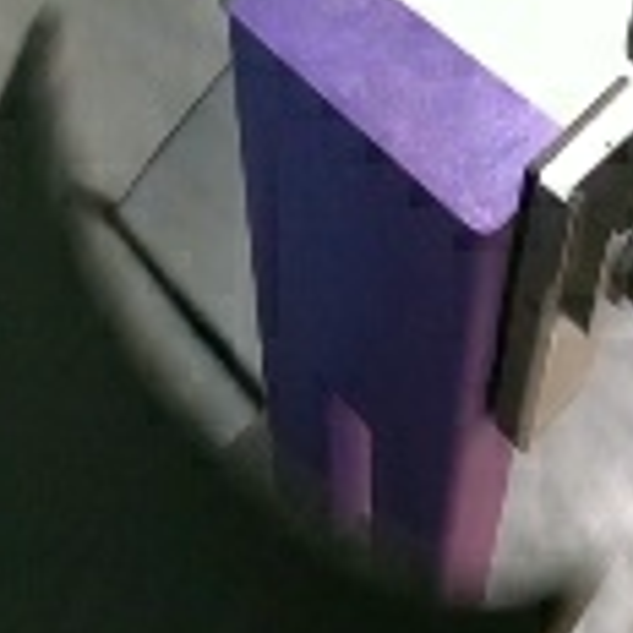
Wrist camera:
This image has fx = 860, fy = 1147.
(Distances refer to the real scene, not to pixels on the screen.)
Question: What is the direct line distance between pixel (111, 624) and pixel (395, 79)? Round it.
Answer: 7 centimeters

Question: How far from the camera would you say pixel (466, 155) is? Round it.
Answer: 12 centimeters

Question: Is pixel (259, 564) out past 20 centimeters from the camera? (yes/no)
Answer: No

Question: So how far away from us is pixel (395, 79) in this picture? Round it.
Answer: 12 centimeters

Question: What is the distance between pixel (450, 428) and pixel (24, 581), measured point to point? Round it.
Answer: 7 centimeters

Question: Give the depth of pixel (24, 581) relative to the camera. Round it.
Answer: 13 centimeters

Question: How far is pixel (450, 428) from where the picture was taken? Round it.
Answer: 13 centimeters

